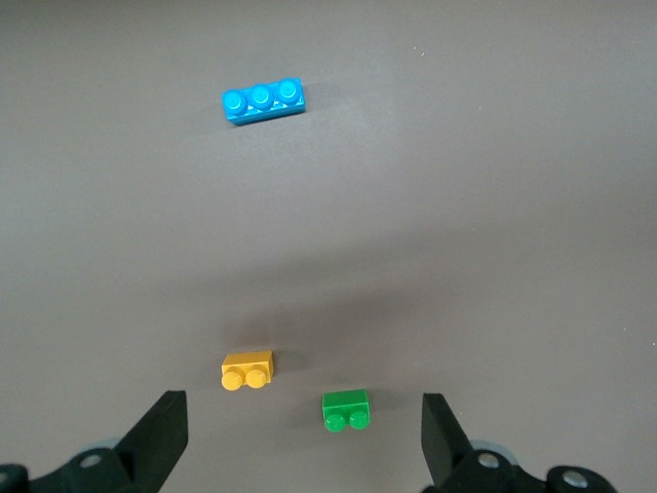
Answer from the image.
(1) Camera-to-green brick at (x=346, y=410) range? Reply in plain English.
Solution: The picture puts the green brick at (x=346, y=410) at a depth of 21.3 inches.
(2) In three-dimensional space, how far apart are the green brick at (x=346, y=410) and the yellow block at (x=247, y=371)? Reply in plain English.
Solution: The actual distance between the green brick at (x=346, y=410) and the yellow block at (x=247, y=371) is close to 5.7 inches.
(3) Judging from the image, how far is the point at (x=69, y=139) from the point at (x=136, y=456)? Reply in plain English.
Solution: The estimated distance from the point at (x=136, y=456) to the point at (x=69, y=139) is 20.4 inches.
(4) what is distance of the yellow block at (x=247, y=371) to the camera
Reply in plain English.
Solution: Seen from the camera, the yellow block at (x=247, y=371) lies at a depth of 20.5 inches.
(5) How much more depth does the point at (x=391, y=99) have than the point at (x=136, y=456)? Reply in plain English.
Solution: The depth gap between the point at (x=136, y=456) and the farther point at (x=391, y=99) is 15.6 inches.
